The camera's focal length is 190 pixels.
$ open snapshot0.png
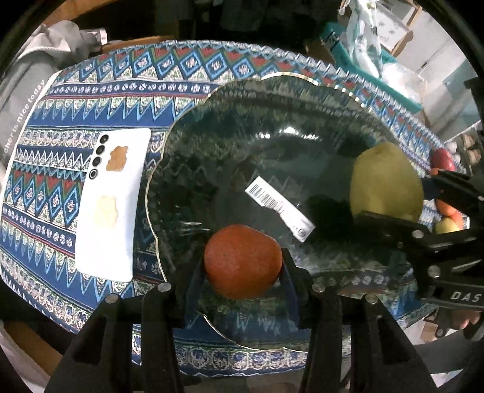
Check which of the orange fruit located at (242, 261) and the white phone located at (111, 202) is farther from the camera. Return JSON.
{"answer": "white phone"}
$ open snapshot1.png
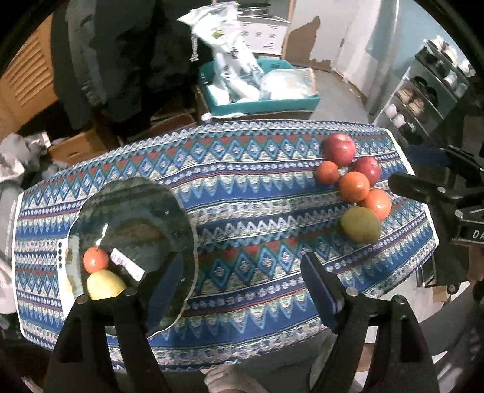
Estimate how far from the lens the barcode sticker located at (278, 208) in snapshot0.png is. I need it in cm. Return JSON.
{"answer_cm": 17.2}
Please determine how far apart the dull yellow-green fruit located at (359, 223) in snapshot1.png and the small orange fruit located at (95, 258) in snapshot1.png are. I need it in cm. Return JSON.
{"answer_cm": 42.7}
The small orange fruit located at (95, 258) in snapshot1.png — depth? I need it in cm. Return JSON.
{"answer_cm": 21.3}
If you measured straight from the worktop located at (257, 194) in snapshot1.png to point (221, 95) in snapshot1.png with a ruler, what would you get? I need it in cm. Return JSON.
{"answer_cm": 36.9}
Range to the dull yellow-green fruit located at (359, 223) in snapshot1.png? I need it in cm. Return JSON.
{"answer_cm": 26.1}
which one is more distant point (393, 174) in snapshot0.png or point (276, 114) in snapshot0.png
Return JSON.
{"answer": "point (276, 114) in snapshot0.png"}
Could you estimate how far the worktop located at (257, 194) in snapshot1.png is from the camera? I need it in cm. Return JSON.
{"answer_cm": 31.2}
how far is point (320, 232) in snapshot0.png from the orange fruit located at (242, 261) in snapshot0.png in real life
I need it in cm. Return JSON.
{"answer_cm": 11.1}
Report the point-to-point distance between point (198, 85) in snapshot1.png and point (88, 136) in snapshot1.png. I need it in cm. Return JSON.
{"answer_cm": 51.2}
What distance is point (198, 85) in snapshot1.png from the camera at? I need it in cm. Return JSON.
{"answer_cm": 48.9}
